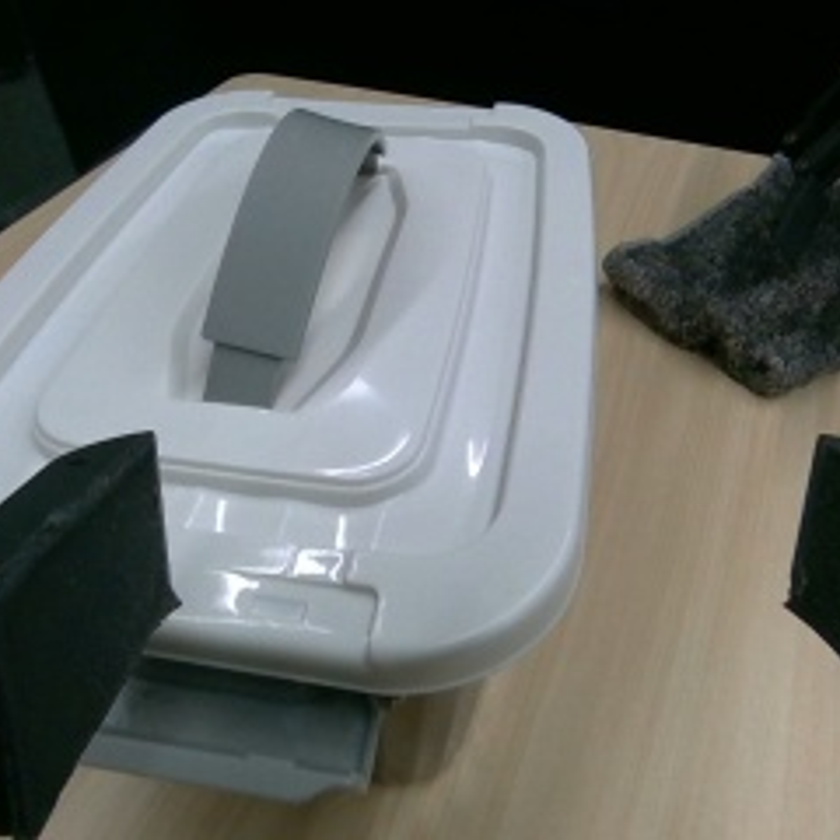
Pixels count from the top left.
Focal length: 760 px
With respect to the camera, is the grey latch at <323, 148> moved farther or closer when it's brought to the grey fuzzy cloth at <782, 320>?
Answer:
Farther.
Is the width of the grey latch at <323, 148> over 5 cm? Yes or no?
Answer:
No.
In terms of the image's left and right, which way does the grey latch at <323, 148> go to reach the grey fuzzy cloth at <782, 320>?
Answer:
Right.
